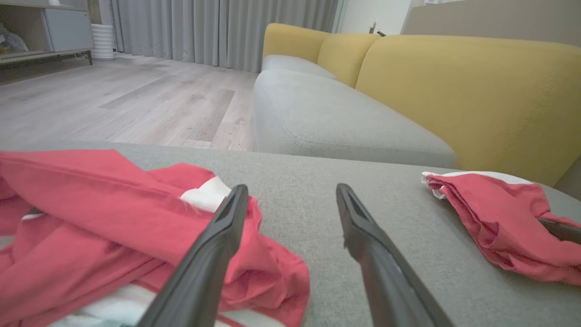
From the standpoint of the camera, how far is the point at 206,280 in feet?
0.201

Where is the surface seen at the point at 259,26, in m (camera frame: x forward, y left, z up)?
(3.042, 0.430, 2.044)

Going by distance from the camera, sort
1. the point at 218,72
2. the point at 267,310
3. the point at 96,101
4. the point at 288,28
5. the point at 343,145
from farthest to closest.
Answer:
the point at 218,72 > the point at 288,28 > the point at 96,101 > the point at 343,145 > the point at 267,310

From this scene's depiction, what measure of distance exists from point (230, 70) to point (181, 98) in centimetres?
161.0

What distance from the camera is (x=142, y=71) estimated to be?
220.4 centimetres

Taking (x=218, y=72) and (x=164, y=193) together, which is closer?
(x=164, y=193)

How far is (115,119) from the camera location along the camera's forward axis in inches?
47.09

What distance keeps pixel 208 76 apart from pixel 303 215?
2719 mm

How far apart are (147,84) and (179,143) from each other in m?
1.201

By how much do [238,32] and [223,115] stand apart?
2.190 metres

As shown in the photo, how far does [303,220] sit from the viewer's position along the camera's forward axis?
0.217m

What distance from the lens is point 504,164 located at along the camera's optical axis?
23.84 inches

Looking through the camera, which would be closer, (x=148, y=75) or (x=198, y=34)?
(x=148, y=75)

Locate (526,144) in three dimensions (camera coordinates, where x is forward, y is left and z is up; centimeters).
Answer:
(56.7, -63.3, 7.8)

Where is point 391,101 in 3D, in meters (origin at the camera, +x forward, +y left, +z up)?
(1.103, -0.501, 0.363)

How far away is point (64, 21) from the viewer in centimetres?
169.0

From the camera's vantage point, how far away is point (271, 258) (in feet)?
0.395

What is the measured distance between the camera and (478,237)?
220 mm

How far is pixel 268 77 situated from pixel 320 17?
2.616 metres

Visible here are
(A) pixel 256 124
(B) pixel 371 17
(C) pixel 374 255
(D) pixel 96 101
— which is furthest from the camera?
(B) pixel 371 17

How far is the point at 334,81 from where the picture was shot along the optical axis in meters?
1.274

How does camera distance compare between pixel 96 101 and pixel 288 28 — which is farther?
pixel 288 28

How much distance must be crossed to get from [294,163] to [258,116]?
71.4 centimetres
